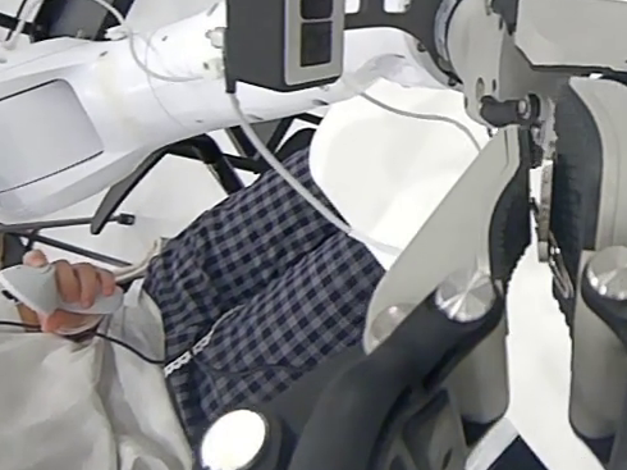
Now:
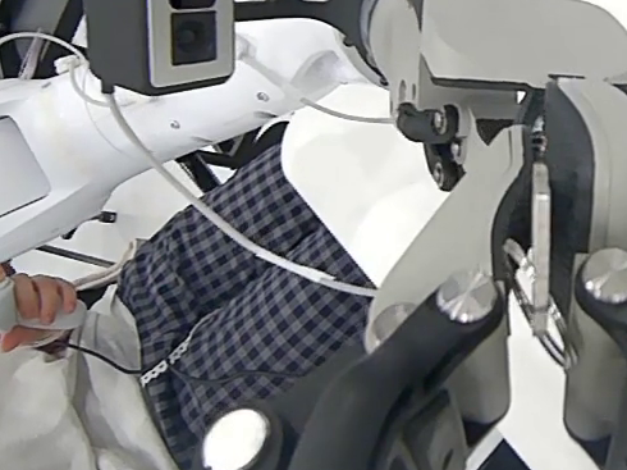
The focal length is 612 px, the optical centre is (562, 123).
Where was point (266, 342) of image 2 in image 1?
[287, 337]
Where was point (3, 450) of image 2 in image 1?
[28, 433]
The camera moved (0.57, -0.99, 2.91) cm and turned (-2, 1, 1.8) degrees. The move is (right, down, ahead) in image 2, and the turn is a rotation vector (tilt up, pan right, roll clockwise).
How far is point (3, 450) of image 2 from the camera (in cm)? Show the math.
Match in image 1: (28, 433)
Lens distortion: too large to triangulate
Estimated depth ≈ 62.2 cm
